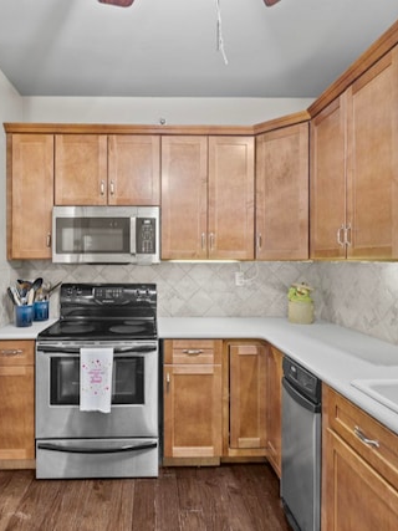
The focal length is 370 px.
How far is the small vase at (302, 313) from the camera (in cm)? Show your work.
Edge pixels: (287, 312), (314, 312)
Physical span ≈ 20.1 cm
Span in pixels = 314 - 287 = 27 px
Distance from the camera = focal length × physical span / span in pixels = 370 × 20.1 / 27 = 275.4 cm
